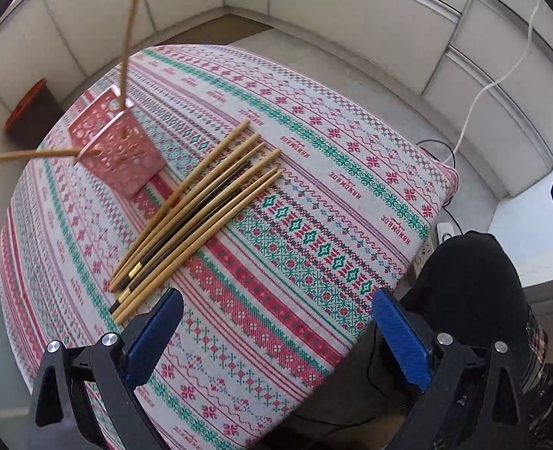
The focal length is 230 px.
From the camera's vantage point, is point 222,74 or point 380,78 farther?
point 380,78

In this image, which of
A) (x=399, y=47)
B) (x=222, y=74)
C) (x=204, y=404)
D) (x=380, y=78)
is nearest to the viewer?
(x=204, y=404)

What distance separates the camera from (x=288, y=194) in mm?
234

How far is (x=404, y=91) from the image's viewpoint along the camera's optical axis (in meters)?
0.586

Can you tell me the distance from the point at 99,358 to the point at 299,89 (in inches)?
13.48

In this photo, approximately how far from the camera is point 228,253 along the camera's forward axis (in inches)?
8.47

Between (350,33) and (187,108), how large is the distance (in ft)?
2.164

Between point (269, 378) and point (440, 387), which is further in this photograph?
point (269, 378)

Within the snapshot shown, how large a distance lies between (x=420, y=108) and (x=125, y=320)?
883mm

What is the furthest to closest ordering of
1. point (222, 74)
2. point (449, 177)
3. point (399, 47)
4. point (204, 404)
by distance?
point (399, 47) > point (222, 74) > point (449, 177) > point (204, 404)

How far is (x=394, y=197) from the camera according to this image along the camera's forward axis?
0.757ft

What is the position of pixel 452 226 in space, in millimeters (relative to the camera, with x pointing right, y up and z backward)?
(449, -2, -473)

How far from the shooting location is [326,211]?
22.7 centimetres

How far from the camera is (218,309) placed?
198mm

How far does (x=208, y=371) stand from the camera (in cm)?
17.8

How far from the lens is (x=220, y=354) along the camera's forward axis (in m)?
0.184

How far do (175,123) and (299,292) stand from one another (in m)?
0.260

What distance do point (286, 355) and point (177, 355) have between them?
0.103 meters

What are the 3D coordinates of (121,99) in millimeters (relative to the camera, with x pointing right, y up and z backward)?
(-132, 106, -144)

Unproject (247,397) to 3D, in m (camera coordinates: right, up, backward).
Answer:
(-0.027, -0.158, -0.170)

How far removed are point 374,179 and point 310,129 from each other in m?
0.096

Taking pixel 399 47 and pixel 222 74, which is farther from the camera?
pixel 399 47

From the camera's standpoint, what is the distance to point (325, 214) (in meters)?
0.226
